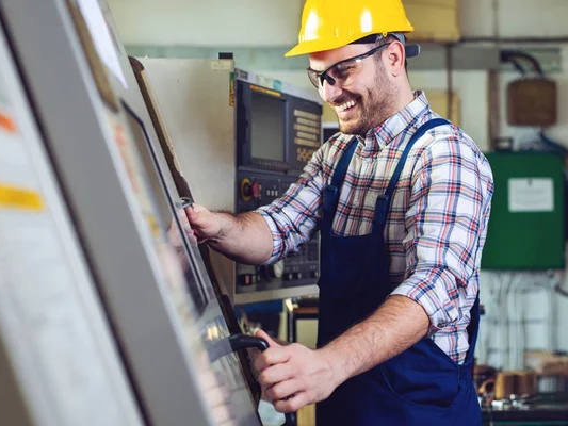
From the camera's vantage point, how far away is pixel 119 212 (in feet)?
1.46

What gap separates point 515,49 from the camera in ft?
17.4

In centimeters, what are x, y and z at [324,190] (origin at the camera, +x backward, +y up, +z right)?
(-177, 6, 10)

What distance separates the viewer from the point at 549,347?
17.2ft

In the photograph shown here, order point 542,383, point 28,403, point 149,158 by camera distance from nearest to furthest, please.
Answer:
point 28,403 → point 149,158 → point 542,383

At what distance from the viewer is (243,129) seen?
202cm

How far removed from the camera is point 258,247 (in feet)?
5.58

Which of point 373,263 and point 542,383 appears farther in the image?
point 542,383

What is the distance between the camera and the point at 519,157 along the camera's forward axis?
5.00 metres

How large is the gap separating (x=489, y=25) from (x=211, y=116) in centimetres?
392

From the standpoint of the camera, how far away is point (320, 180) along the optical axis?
71.9 inches

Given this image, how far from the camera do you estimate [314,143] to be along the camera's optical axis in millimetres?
2493

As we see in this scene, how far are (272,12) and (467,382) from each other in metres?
4.08

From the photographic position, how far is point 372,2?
1.75 metres

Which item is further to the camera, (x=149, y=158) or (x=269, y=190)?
(x=269, y=190)

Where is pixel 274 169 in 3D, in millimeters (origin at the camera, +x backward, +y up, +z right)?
(-2233, 133, -29)

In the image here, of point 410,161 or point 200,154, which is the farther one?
point 200,154

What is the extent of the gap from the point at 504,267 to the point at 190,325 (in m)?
4.64

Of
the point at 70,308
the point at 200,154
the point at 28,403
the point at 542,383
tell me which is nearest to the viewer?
the point at 28,403

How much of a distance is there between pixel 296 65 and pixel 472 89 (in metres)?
1.30

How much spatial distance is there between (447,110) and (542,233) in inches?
43.3

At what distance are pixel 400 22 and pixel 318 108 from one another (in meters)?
0.76

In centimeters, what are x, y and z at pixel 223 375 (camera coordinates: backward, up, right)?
(-71, -16, -6)
